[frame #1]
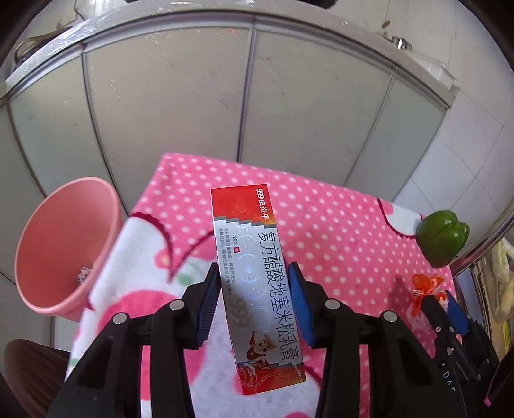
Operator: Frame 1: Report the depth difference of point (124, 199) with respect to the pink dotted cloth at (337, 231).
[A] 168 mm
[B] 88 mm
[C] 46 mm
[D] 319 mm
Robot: [D]
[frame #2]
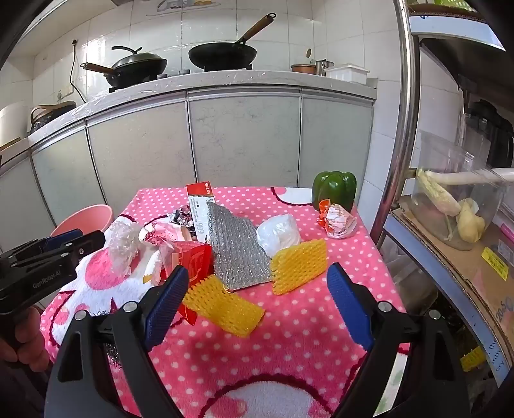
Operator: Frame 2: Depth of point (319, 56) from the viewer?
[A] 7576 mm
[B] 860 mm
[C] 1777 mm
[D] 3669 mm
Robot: [B]
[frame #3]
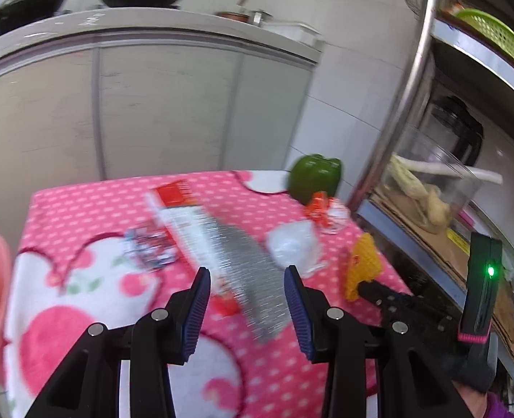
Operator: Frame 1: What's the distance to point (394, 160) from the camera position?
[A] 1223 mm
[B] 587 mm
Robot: [B]
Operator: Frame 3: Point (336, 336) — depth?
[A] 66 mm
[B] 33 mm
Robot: [A]
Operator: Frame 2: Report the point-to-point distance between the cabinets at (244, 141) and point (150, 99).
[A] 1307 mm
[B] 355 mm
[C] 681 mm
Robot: [B]
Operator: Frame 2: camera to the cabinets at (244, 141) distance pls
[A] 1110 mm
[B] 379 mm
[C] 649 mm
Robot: [C]
